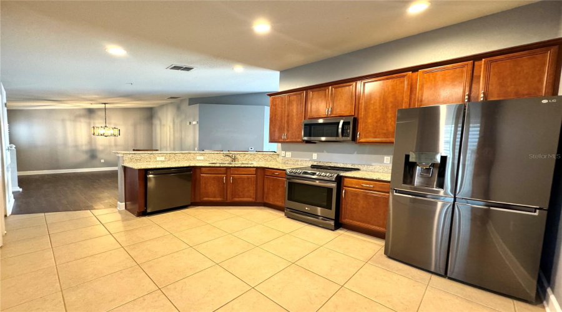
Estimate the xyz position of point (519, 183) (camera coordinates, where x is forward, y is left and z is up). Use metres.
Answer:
(1.86, -1.91, -0.22)

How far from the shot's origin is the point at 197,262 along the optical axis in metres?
2.34

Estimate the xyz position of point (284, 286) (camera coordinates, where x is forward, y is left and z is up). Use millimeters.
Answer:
(1997, -30, -1121)

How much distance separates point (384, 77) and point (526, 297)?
8.37 ft

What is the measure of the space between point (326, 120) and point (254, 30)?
161cm

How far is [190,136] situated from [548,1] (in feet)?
25.9

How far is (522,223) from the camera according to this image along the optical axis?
1846 mm

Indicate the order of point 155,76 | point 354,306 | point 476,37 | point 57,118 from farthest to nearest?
1. point 57,118
2. point 155,76
3. point 476,37
4. point 354,306

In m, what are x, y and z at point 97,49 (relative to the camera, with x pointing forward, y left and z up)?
(3.25, 2.58, 1.49)

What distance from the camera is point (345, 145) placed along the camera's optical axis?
148 inches

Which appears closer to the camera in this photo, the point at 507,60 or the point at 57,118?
the point at 507,60

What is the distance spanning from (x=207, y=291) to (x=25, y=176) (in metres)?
9.97

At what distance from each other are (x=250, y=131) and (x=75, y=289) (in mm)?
5923

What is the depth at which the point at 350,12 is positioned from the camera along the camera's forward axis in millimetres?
2416

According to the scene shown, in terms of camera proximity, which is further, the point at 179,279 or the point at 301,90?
the point at 301,90

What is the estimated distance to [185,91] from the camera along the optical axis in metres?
6.45

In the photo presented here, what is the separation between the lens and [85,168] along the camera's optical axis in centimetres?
916

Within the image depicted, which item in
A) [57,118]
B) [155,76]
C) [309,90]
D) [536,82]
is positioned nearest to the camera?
[536,82]

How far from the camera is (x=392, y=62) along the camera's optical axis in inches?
126

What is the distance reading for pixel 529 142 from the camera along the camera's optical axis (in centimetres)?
183

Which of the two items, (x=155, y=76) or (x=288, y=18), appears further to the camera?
(x=155, y=76)

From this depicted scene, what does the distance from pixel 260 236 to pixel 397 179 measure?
5.83ft

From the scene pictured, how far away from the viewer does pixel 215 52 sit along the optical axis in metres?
3.49
